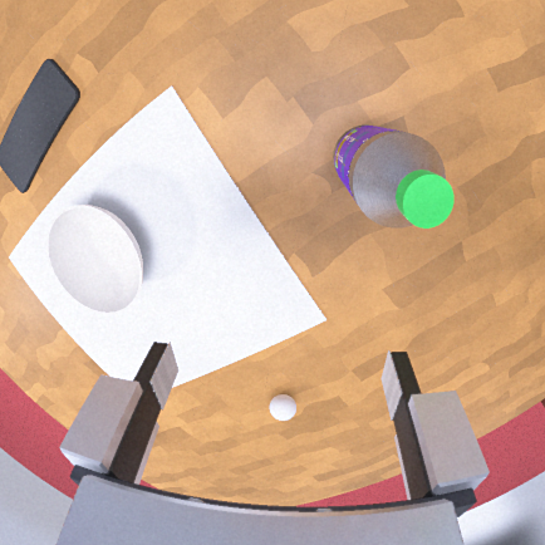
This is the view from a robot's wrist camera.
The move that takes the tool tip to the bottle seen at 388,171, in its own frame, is 6.1 cm to the right, 7.0 cm up and 7.9 cm forward.
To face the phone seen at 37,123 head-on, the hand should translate 29.9 cm to the left and 13.3 cm up.
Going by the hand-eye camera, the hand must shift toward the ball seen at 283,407 down.
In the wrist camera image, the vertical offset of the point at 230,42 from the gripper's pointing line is 17.8 cm up.
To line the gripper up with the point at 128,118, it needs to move 17.1 cm to the left.
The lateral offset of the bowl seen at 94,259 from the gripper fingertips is 24.8 cm to the left.
